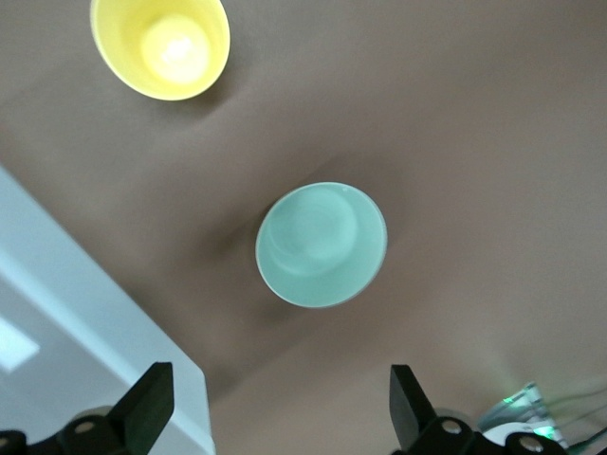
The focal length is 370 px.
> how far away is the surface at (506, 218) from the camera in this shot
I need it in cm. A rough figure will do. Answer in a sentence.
From the viewpoint of this photo, the surface at (506, 218) is 41 cm away.
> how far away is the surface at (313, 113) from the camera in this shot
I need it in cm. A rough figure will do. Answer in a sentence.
From the viewpoint of this photo, the surface at (313, 113) is 33 cm away.
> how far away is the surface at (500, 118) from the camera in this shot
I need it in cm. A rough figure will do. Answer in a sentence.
From the viewpoint of this photo, the surface at (500, 118) is 37 cm away.
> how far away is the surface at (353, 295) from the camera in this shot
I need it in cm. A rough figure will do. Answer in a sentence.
From the viewpoint of this photo, the surface at (353, 295) is 36 cm away.
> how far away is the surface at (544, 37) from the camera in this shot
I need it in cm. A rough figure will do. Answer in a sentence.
From the viewpoint of this photo, the surface at (544, 37) is 35 cm away.
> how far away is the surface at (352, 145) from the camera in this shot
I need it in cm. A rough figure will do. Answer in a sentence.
From the viewpoint of this photo, the surface at (352, 145) is 35 cm away.
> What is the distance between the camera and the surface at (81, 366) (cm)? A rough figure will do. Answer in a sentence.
Judging by eye, the surface at (81, 366) is 34 cm from the camera.
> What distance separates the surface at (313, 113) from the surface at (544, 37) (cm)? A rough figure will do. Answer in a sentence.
A straight line from the surface at (313, 113) to the surface at (544, 37) would be 24 cm long.
